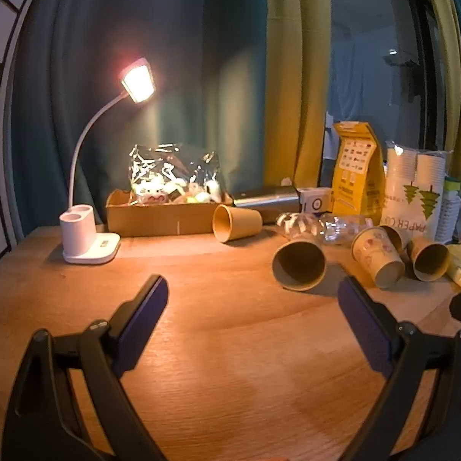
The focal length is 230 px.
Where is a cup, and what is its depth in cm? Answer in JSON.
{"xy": [232, 223], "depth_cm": 41.1}
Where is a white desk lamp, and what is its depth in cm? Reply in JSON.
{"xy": [84, 245], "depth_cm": 30.6}
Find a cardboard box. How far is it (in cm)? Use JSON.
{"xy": [160, 220], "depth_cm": 42.3}
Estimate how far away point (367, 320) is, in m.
0.081
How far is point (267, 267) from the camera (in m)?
0.361
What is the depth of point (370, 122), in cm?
133.0
